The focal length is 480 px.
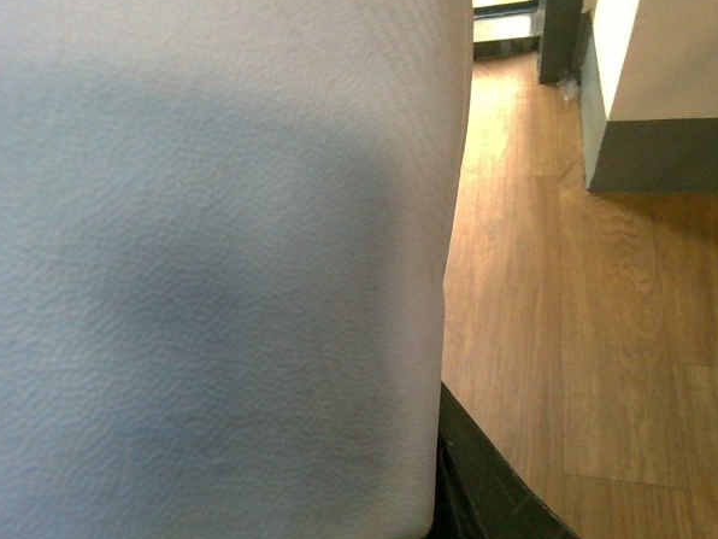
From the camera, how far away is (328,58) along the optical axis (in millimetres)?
65

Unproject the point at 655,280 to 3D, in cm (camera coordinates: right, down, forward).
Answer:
(35.8, 1.3, 58.0)

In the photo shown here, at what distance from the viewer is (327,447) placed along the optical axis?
6.3cm

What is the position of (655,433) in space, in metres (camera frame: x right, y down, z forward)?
(0.307, 0.170, 0.493)

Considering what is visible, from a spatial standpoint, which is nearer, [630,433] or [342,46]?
[342,46]

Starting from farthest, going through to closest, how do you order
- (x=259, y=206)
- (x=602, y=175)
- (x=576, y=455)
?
1. (x=602, y=175)
2. (x=576, y=455)
3. (x=259, y=206)

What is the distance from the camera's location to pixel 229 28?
6.1 centimetres

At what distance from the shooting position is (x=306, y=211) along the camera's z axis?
0.205 feet

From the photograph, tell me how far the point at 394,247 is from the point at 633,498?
52.9 centimetres

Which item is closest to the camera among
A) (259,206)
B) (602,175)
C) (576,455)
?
(259,206)

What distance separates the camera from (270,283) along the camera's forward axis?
0.061m

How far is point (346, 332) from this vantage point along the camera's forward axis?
2.55 inches

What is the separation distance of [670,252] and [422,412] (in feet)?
2.116

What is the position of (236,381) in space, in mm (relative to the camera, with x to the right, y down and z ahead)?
(-15, 14, 60)

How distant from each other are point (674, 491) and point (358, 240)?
1.805 ft

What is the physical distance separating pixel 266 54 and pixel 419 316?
4.2 cm

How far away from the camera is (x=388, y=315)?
0.226ft

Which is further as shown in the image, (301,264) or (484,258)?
(484,258)

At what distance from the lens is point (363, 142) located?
66mm

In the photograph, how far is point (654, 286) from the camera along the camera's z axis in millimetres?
576

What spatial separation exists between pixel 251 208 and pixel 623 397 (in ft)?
1.856

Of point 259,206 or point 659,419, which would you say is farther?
point 659,419
